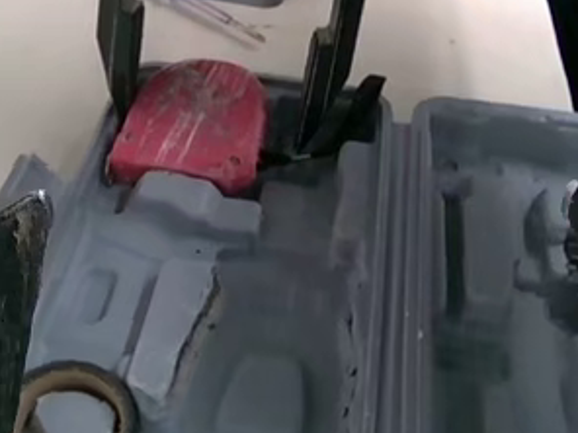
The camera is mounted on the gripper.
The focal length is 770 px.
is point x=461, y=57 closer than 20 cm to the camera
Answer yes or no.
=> No.
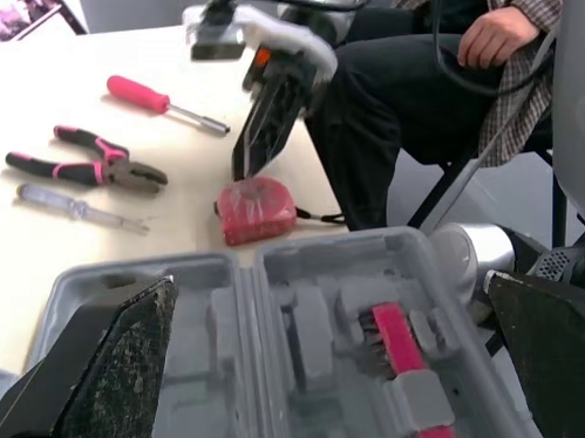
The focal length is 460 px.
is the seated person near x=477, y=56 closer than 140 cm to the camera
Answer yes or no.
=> Yes.
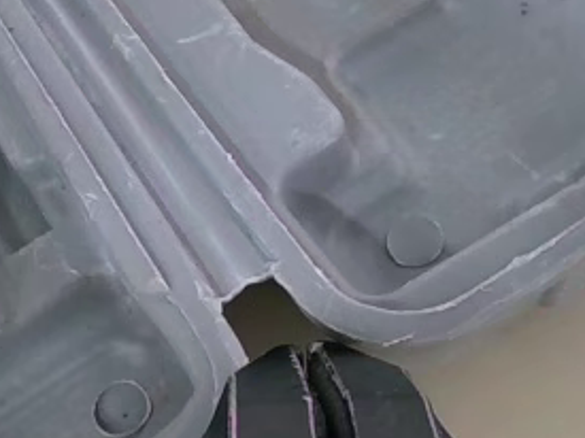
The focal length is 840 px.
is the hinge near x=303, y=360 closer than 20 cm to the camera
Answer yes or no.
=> Yes.
